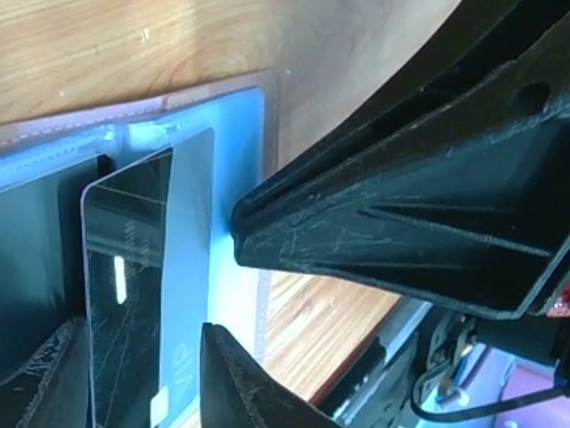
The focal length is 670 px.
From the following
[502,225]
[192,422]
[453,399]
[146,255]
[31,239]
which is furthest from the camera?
[453,399]

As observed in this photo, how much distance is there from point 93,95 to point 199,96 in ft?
0.122

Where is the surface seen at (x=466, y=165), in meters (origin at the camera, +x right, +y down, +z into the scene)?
(0.043, -0.012, 0.177)

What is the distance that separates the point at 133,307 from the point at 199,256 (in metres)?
0.028

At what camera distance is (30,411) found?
0.086 metres

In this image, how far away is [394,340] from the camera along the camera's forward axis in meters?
0.414

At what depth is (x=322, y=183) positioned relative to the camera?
0.179 meters

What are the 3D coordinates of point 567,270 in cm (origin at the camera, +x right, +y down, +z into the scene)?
(7.1, 1.5, 18.9)

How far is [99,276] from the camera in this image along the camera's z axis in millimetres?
149

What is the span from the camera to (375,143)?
190 millimetres

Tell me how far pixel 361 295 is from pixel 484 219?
0.504ft

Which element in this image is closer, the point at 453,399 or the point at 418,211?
the point at 418,211

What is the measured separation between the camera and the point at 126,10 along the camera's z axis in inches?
5.82

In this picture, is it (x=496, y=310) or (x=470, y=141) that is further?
(x=496, y=310)

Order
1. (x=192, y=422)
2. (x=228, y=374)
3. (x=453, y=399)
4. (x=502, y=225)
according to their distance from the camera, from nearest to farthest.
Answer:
(x=228, y=374), (x=502, y=225), (x=192, y=422), (x=453, y=399)

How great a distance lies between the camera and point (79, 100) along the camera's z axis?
14.2cm

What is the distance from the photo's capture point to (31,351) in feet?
0.455

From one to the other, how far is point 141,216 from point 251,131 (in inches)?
2.10

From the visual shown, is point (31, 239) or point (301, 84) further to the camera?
point (301, 84)

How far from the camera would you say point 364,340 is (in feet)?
1.217

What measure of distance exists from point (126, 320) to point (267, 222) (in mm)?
46

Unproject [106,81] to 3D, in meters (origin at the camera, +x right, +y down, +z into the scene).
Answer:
(-0.040, -0.030, 0.148)
